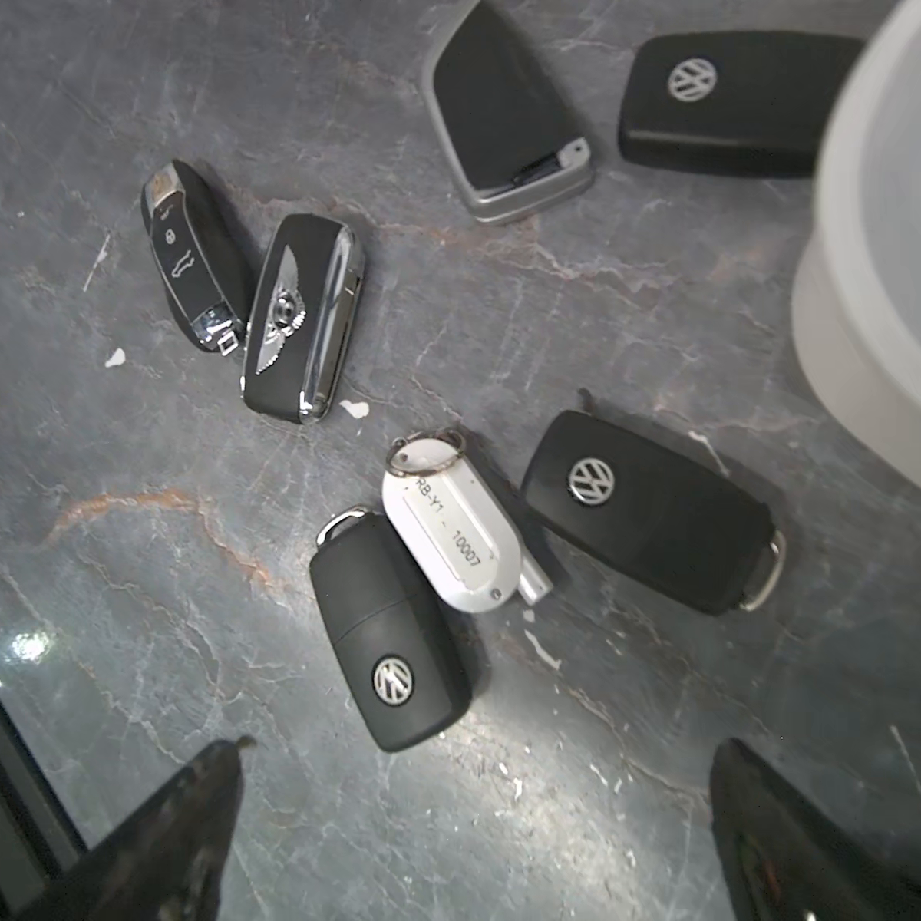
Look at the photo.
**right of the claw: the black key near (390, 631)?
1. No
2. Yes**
1.

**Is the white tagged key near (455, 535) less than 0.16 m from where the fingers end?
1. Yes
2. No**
1.

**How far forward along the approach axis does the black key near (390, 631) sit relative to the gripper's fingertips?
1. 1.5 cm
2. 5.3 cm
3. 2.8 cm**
2.

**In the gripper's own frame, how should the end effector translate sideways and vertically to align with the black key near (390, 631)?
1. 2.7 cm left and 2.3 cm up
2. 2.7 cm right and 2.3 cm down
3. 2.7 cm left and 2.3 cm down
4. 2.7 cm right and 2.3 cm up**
3.

